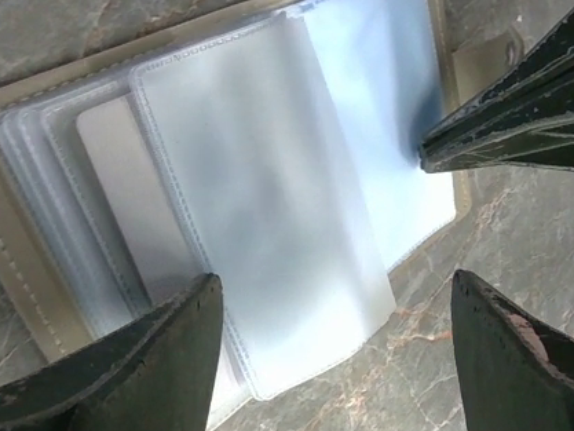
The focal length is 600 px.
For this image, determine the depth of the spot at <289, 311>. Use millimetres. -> 171
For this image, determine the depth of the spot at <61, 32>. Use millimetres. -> 137
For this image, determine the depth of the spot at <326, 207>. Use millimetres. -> 173
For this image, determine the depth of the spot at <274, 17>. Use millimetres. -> 158
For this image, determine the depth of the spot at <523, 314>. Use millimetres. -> 110
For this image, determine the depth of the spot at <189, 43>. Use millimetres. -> 149
